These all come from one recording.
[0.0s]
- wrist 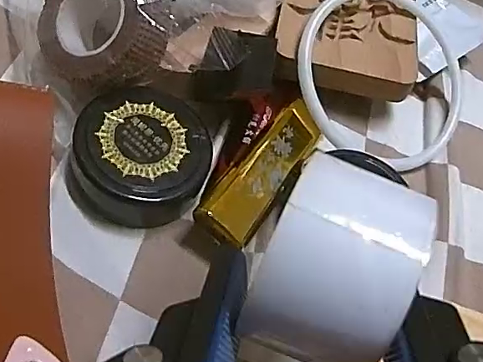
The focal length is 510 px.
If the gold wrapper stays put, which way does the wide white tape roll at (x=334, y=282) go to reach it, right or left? Left
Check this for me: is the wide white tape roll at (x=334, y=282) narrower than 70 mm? Yep
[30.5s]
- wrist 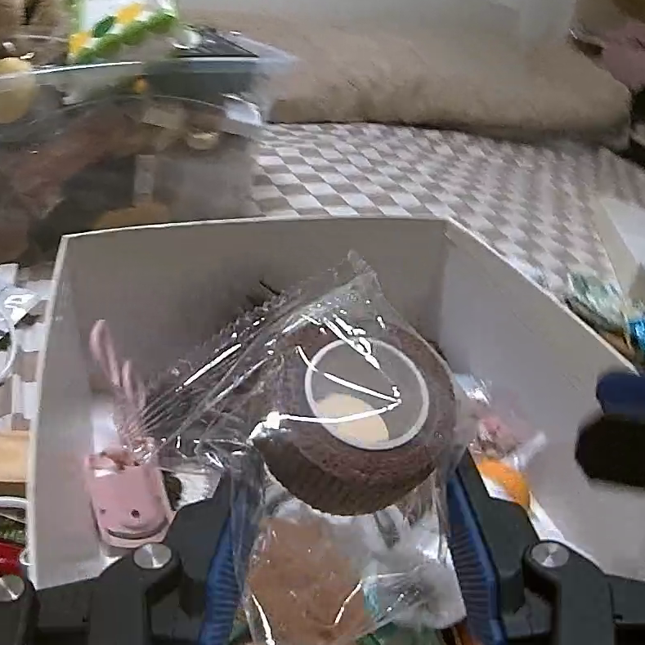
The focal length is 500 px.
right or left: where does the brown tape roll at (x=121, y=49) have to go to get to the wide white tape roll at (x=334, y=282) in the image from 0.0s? Right
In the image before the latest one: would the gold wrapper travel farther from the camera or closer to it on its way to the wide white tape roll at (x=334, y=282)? Closer
